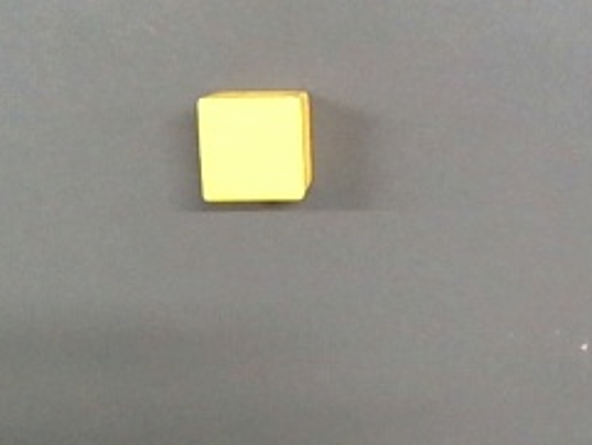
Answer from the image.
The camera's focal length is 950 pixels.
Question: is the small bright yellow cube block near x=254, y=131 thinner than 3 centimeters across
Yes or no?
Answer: No

